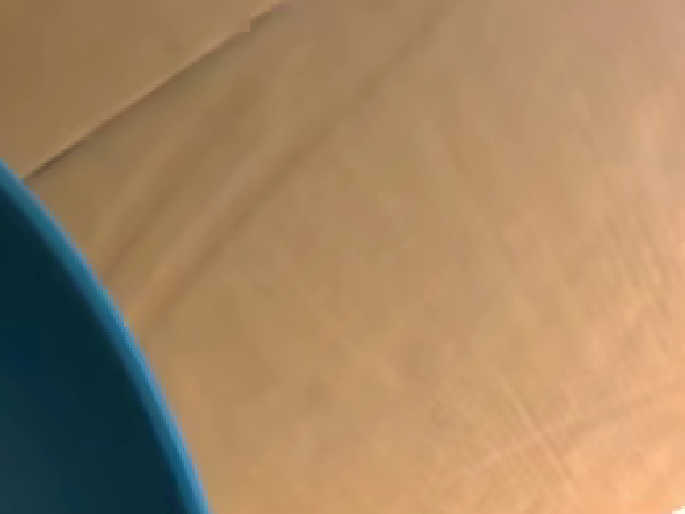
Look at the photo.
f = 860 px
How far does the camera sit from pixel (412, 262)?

409mm.

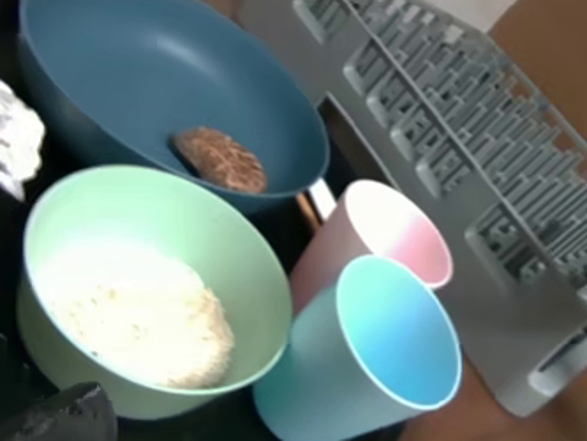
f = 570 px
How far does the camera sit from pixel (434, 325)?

279mm.

